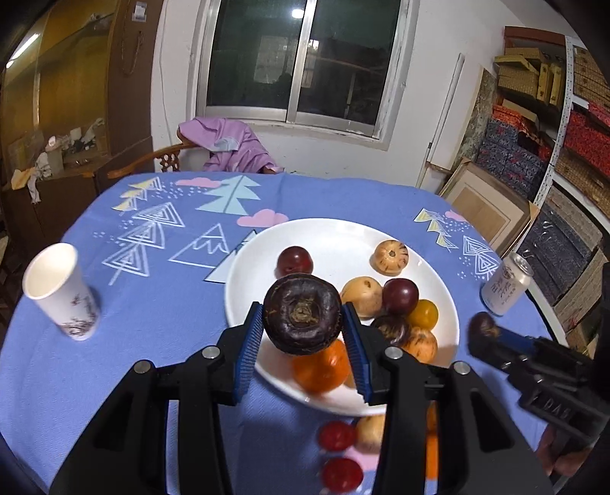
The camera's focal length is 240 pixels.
Given 30 centimeters, is the brown fruit at pixel [370, 432] nearer the camera than that?

yes

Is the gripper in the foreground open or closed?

Closed around a dark, round item

depth of the spot at pixel [375, 248]
No need to be exact. Tell me briefly.

It's about 32 centimeters away.

Can you tell how far the purple cloth at pixel [225, 143] is from the camera? No need to be exact. Tell me briefly.

Looks like 88 centimeters.

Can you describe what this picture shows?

A black gripper with blue finger pads holds a round, dark brown item above a white plate of assorted fruit-like items on a blue patterned tablecloth, with a paper cup and a can nearby.

